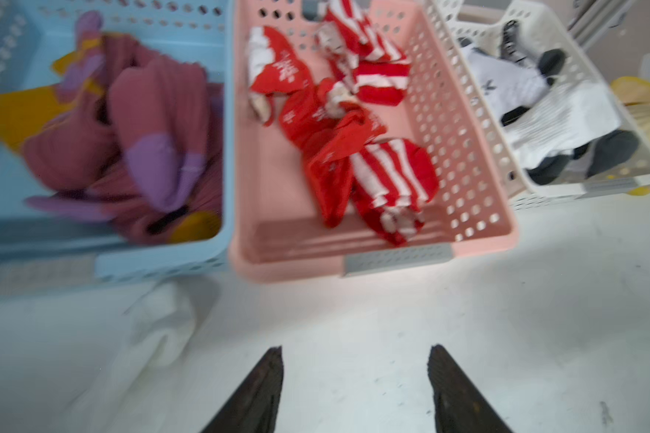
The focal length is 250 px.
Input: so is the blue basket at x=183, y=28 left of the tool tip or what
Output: yep
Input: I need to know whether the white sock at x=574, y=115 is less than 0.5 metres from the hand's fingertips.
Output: yep
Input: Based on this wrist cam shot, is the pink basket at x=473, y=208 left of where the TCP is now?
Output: nope
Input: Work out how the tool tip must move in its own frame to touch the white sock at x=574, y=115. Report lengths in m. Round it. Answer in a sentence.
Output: You'd move 0.22 metres right, 0.06 metres up and 0.20 metres forward.
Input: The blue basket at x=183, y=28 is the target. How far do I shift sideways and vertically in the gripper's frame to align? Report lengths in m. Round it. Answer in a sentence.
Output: It's 0.20 metres left and 0.14 metres up.
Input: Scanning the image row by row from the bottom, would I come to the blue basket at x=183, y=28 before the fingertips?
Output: Nope.
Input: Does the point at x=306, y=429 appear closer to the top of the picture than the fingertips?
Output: Nope.
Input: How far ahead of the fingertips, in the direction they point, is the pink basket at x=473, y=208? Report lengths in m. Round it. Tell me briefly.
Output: 0.15 metres in the pointing direction.
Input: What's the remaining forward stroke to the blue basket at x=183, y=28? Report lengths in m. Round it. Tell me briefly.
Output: About 0.28 metres along the axis.
